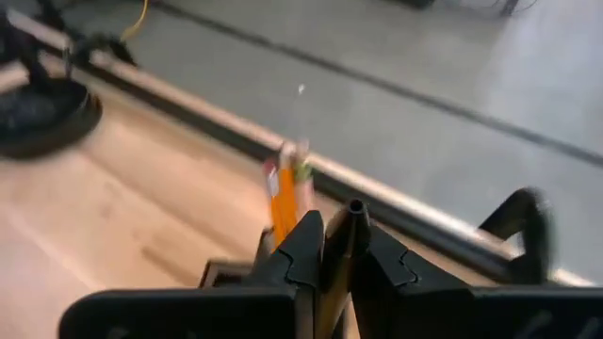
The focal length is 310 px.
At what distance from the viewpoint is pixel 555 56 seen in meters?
2.041

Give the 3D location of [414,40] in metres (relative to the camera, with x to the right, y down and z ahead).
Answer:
(0.754, -0.918, 2.144)

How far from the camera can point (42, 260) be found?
0.281 metres

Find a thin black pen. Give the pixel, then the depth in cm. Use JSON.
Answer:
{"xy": [350, 226], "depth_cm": 7.2}

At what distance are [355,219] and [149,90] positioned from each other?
42.4cm

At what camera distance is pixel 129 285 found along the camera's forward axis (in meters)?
0.266

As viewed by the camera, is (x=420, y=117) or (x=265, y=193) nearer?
(x=265, y=193)

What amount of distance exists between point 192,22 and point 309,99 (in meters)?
1.302

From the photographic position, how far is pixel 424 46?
210.1 centimetres

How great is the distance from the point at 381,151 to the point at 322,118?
36.8 centimetres

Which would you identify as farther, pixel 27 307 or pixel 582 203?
pixel 582 203

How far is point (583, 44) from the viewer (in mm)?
2130

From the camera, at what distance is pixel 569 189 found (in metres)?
1.378

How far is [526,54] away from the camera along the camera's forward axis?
2054 millimetres

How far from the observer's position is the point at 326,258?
0.258 ft

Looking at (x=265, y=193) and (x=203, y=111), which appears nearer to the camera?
(x=265, y=193)

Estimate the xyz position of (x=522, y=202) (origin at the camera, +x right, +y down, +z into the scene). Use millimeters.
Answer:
(198, 30, 278)

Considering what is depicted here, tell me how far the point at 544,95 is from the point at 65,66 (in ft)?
7.345
